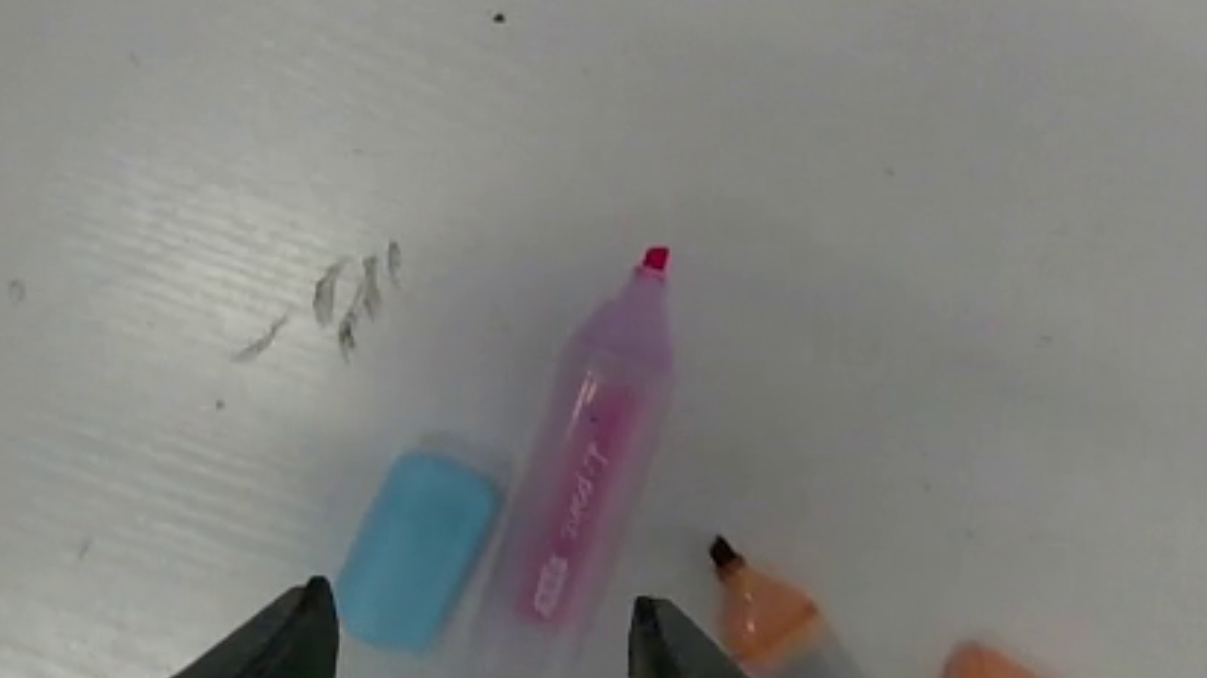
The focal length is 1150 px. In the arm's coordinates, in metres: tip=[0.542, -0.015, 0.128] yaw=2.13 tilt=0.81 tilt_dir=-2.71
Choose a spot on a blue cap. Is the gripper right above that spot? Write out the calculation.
Blue cap: pixel (422, 547)
Going straight down, the gripper lands at: (445, 530)
Offset right in the picture ~ -0.005 m
Offset up in the picture ~ -0.004 m
Picture right, in the arm's axes = (cos(yaw), sin(yaw)) = (cos(2.13), sin(2.13)) = (-0.531, 0.848)
Picture up, in the arm's axes = (-sin(yaw), cos(yaw)) = (-0.848, -0.531)
Move = offset right * picture right + offset up * picture up = -0.005 * (-0.531, 0.848) + (-0.004) * (-0.848, -0.531) = (0.006, -0.002) m
Goal = tip + move = (0.542, -0.015) + (0.006, -0.002) = (0.548, -0.017) m
Length of the move = sqrt(0.006**2 + (-0.002)**2) = 0.006 m
Lined up (within 0.02 m)? 0.006 < 0.02, so yes
